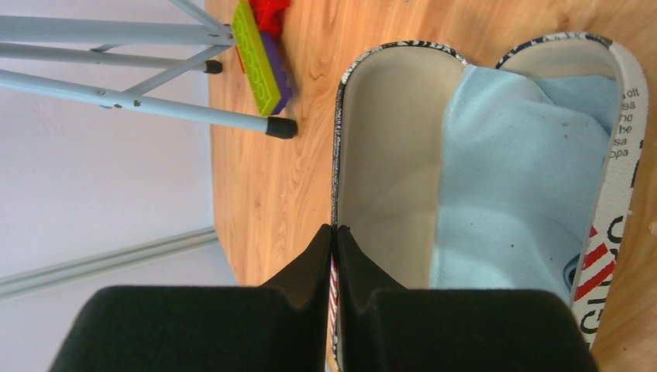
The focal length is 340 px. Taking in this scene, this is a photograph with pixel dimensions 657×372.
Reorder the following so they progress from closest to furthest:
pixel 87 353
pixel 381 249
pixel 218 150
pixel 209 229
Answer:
pixel 87 353, pixel 381 249, pixel 218 150, pixel 209 229

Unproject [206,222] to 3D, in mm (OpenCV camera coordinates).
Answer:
(-306, 78, 799)

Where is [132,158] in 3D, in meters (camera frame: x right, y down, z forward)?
(-0.373, -0.057, 0.612)

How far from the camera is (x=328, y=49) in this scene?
243 millimetres

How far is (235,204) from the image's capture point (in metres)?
0.567

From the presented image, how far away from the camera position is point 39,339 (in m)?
0.594

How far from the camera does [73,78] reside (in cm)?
49.4

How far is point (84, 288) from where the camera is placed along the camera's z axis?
26.58 inches

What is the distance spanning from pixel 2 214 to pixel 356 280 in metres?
0.741

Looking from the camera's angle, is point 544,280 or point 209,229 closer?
point 544,280

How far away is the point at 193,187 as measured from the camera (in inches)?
28.26

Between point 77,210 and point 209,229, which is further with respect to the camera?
point 209,229

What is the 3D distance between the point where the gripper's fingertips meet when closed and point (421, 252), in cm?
4.7

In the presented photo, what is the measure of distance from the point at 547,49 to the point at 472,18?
4.7 cm

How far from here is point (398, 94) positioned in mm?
133

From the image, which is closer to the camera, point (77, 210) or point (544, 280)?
point (544, 280)

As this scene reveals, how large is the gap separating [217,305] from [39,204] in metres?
0.747

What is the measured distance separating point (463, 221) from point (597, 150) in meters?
0.060

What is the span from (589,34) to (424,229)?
0.096 meters

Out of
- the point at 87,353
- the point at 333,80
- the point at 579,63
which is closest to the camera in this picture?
the point at 87,353

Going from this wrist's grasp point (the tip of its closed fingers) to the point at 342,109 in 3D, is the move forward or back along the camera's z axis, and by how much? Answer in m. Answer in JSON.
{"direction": "back", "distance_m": 0.025}

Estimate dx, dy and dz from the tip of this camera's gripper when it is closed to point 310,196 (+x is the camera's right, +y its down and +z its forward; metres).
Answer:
(-0.022, -0.012, 0.166)

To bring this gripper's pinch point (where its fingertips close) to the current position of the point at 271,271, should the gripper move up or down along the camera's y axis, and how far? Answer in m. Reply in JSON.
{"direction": "down", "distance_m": 0.098}

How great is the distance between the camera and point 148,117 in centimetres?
58.1

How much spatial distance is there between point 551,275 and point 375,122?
0.089 m

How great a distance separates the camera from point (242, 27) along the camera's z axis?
29.4 cm

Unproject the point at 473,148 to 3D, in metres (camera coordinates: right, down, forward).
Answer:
(0.058, -0.017, 0.138)
